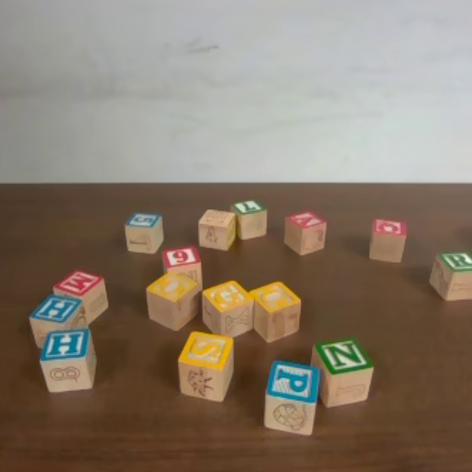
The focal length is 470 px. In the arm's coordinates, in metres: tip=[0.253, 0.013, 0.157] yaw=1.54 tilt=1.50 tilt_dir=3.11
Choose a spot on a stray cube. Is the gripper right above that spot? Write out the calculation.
Stray cube: at (293, 392)
Spot straight below the gripper: below the picture
Error right in the picture ~ 0.042 m
Error up in the picture ~ 0.130 m
Picture right, in the arm's axes = (cos(yaw), sin(yaw)) = (cos(1.54), sin(1.54)) = (0.031, 1.000)
Picture up, in the arm's axes = (-sin(yaw), cos(yaw)) = (-1.000, 0.031)
Move = error right * picture right + error up * picture up = 0.042 * (0.031, 1.000) + 0.130 * (-1.000, 0.031) = (-0.129, 0.046) m
New position = tip + move = (0.253, 0.013) + (-0.129, 0.046) = (0.124, 0.059) m
Length of the move = sqrt((-0.129)**2 + 0.046**2) = 0.137 m
Lined up (within 0.02 m)? 0.137 >= 0.02, so no
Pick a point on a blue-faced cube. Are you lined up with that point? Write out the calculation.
Blue-faced cube: at (67, 351)
Spot straight below the gripper: below the picture
Error right in the picture ~ -0.103 m
Error up in the picture ~ 0.165 m
Picture right, in the arm's axes = (cos(yaw), sin(yaw)) = (cos(1.54), sin(1.54)) = (0.031, 1.000)
Picture up, in the arm's axes = (-sin(yaw), cos(yaw)) = (-1.000, 0.031)
Move = error right * picture right + error up * picture up = -0.103 * (0.031, 1.000) + 0.165 * (-1.000, 0.031) = (-0.168, -0.098) m
New position = tip + move = (0.253, 0.013) + (-0.168, -0.098) = (0.085, -0.085) m
Length of the move = sqrt((-0.168)**2 + (-0.098)**2) = 0.194 m
Lined up (within 0.02 m)? 0.194 >= 0.02, so no
